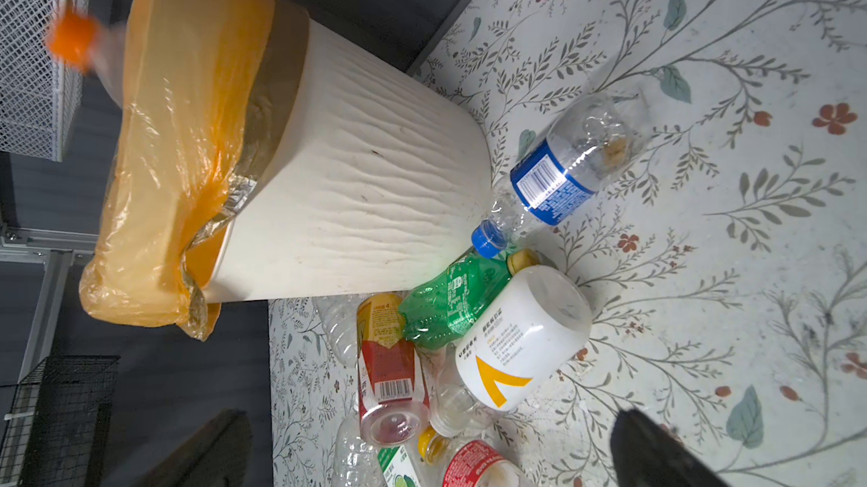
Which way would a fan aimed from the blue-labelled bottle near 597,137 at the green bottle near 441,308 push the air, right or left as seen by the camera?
Left.
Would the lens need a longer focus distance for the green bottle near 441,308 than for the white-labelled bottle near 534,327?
Yes.
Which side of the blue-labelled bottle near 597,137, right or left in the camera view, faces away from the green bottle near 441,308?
Right.
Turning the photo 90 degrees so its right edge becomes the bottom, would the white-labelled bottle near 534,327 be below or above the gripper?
Below.
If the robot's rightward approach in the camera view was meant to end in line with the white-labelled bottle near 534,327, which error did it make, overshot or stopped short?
Stopped short.
